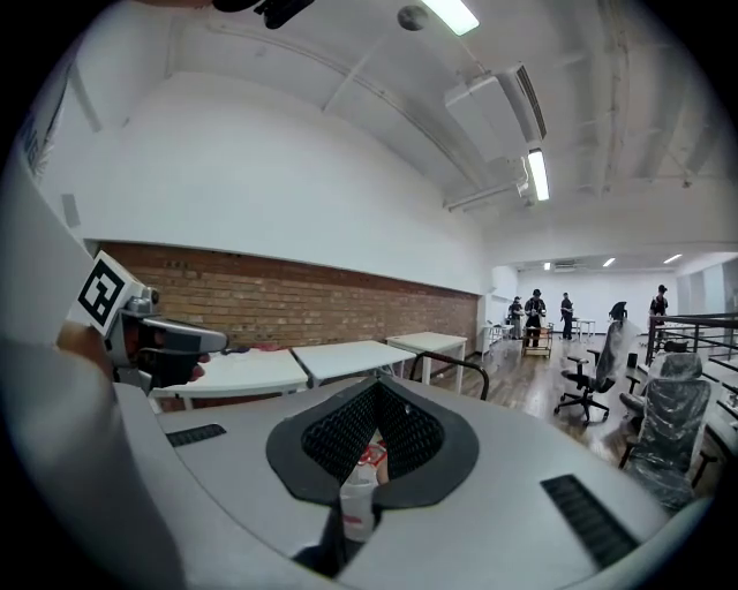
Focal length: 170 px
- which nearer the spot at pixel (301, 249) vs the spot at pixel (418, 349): the spot at pixel (301, 249)
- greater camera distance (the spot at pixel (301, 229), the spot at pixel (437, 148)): the spot at pixel (437, 148)
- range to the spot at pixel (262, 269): 1.14 m
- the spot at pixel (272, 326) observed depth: 1.18 m
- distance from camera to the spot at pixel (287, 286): 1.26 m
